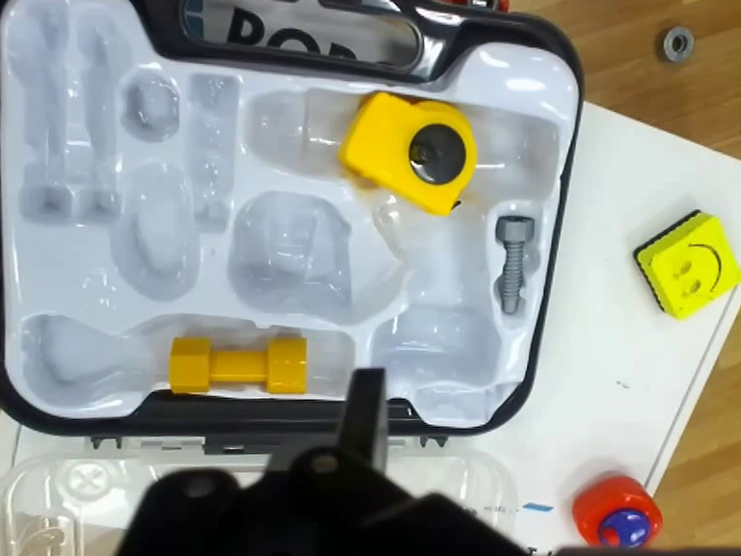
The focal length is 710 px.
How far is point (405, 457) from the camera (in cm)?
40.8
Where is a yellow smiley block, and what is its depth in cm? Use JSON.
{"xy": [686, 260], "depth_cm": 43.4}
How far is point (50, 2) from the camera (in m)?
0.305
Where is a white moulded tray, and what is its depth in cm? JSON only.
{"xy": [194, 229], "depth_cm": 35.1}
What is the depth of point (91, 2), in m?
0.307
